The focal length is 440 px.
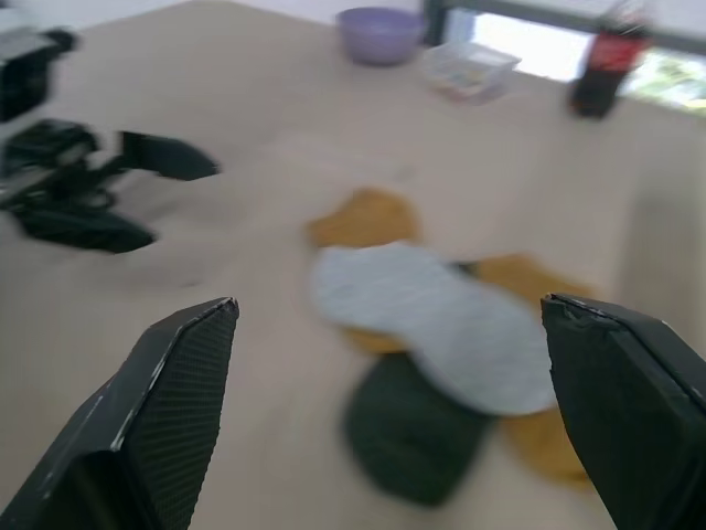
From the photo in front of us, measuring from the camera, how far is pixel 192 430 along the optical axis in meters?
0.07

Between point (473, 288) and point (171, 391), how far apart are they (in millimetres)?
268

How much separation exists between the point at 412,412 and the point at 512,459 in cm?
5.7

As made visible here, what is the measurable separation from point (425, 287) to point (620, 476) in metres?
0.24

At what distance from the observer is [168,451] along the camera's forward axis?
65 mm

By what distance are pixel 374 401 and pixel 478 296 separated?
109 millimetres

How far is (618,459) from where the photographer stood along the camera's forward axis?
2.73 inches

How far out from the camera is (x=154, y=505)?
0.06 m

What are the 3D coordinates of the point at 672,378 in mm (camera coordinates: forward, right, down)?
(62, 48, 17)

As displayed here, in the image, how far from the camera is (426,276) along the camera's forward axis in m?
0.32

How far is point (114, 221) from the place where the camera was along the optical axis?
24.3cm

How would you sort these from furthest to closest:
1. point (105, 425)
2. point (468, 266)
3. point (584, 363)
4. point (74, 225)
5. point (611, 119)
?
point (611, 119) > point (468, 266) > point (74, 225) > point (584, 363) > point (105, 425)

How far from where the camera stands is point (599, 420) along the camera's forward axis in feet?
0.25

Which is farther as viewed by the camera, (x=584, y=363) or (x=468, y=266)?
(x=468, y=266)

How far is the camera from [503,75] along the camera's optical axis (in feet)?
1.92

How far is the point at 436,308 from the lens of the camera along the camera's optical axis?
29.2 centimetres

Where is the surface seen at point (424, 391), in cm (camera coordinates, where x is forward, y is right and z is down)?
(25.1, 4.5, 7.3)

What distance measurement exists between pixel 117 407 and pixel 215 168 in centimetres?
25.2

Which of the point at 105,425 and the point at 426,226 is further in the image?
the point at 426,226

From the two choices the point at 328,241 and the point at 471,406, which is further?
the point at 328,241

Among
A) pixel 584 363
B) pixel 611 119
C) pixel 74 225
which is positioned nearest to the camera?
pixel 584 363

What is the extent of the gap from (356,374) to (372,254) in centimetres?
10.9

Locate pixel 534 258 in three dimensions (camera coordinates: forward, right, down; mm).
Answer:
(345, 150, -5)
